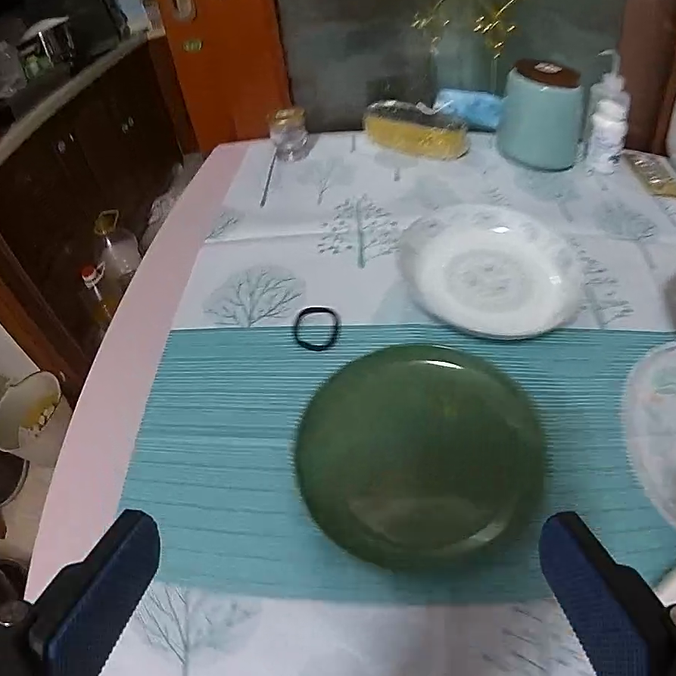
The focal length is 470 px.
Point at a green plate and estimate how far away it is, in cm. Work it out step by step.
Position in the image: (421, 447)
Opposite edges: (294, 456), (544, 456)
Size in pixels = 544 - 294 = 250 px
Actual size ≈ 17.6 cm
Depth = focal length · actual size / size in pixels = 470 · 17.6 / 250 = 33.1 cm
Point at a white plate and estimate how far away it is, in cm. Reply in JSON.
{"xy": [488, 269], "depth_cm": 42.0}
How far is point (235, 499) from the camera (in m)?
0.318
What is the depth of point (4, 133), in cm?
90.3
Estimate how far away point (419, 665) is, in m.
0.245
